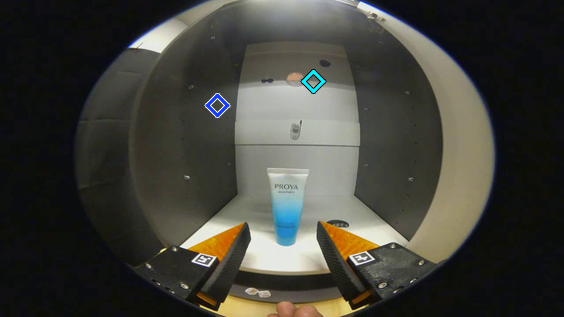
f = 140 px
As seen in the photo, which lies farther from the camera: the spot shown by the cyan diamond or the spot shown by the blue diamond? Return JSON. {"estimate": "spot shown by the cyan diamond"}
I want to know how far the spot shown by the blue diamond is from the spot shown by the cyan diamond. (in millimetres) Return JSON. {"estimate_mm": 270}
